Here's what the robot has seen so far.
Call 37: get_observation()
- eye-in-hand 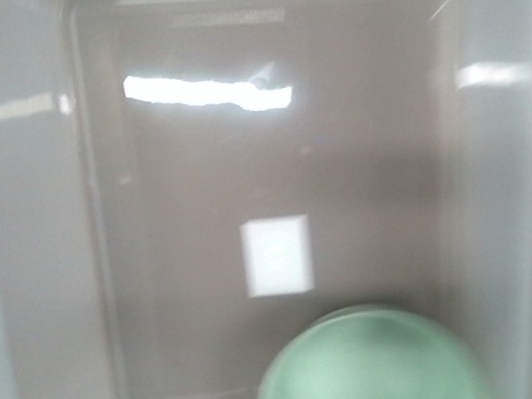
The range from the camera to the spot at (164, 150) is 31.6 centimeters.
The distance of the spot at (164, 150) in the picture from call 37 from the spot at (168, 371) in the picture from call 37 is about 13.8 centimeters.
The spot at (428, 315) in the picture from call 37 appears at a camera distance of 30.9 centimeters.
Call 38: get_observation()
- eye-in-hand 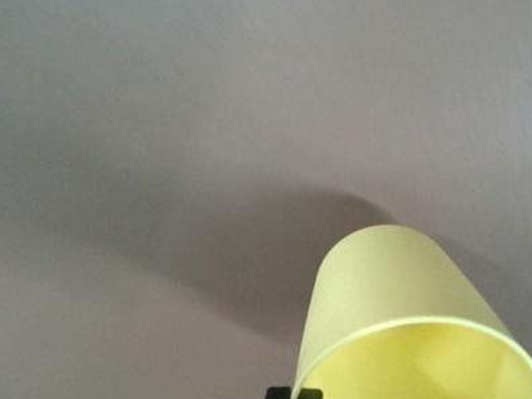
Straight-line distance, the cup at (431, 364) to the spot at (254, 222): 10.3 centimeters.
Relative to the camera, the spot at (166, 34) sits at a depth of 23.9 centimeters.
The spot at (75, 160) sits 26.0 centimeters from the camera.
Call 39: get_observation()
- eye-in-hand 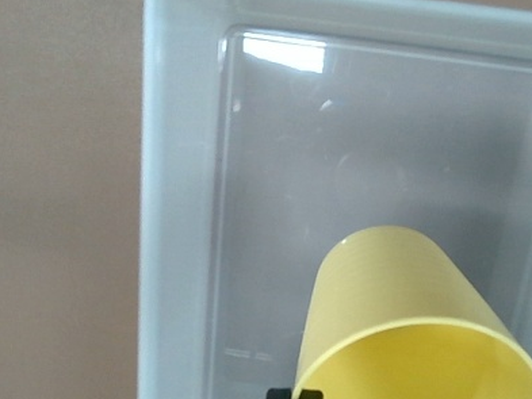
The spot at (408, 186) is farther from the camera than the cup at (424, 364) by 11.9 centimeters.
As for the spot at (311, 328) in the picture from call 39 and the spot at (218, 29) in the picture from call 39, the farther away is the spot at (218, 29) in the picture from call 39.
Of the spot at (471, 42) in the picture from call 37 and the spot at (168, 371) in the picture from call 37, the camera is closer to the spot at (471, 42) in the picture from call 37.
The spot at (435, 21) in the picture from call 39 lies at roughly 24.4 centimeters from the camera.
